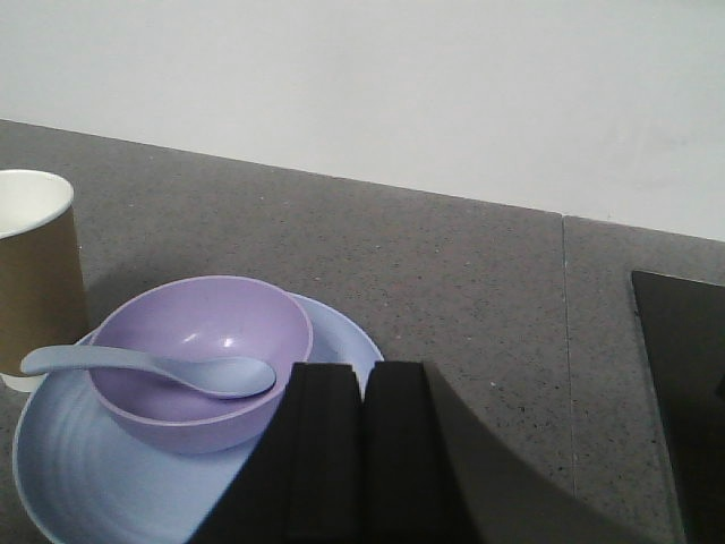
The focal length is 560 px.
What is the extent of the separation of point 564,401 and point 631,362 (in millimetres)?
78

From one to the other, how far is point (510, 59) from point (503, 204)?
0.16m

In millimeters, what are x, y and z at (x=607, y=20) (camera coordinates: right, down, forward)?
(226, -218, 531)

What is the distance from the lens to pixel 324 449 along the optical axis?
8.5 centimetres

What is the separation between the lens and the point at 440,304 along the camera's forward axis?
0.48 metres

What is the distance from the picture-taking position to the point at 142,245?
53.7cm

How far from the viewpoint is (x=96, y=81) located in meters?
0.72

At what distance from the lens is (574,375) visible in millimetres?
419

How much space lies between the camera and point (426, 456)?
0.287ft

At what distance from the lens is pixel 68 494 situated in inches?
12.03

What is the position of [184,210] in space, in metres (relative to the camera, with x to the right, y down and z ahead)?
(-0.192, -0.047, 0.600)

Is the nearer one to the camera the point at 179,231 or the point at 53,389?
the point at 53,389

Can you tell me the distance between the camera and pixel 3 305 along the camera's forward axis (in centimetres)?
33.7

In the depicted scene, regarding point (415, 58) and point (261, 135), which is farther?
point (261, 135)

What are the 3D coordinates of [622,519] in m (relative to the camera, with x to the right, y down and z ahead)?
(0.146, 0.151, 0.324)

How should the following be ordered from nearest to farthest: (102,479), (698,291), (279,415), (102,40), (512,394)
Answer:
(279,415), (102,479), (512,394), (698,291), (102,40)

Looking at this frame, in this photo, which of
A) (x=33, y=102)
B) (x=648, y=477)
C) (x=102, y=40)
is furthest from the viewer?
(x=33, y=102)

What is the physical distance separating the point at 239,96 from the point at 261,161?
8.2 cm

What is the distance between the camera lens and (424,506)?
0.08m

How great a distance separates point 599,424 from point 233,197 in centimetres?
42.8

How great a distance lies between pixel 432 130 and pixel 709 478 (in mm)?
417

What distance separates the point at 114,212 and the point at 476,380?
0.41 m

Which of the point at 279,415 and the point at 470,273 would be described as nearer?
the point at 279,415
